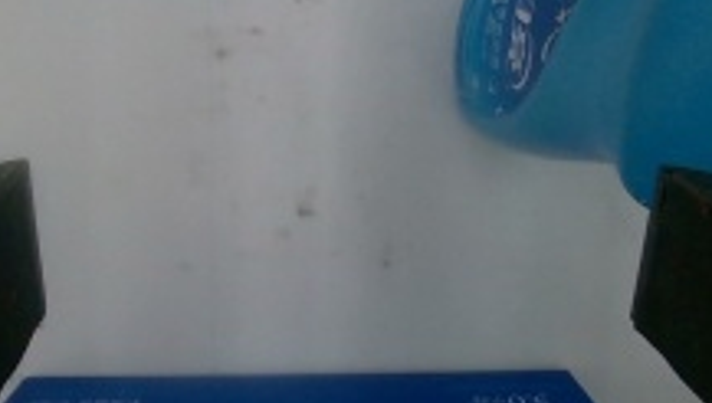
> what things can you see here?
a blue bottle, a dark blue object, two dark gripper fingers, a white surface
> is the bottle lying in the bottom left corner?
no, the bottle is in the top right corner.
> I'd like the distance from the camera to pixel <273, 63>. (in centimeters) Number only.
29
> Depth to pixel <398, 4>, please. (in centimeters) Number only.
29
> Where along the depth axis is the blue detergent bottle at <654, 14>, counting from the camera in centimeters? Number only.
15
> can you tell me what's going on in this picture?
a gripper's two dark fingers are over a smudged white surface, with a light blue bottle at the upper right and a dark blue object along the bottom edge.
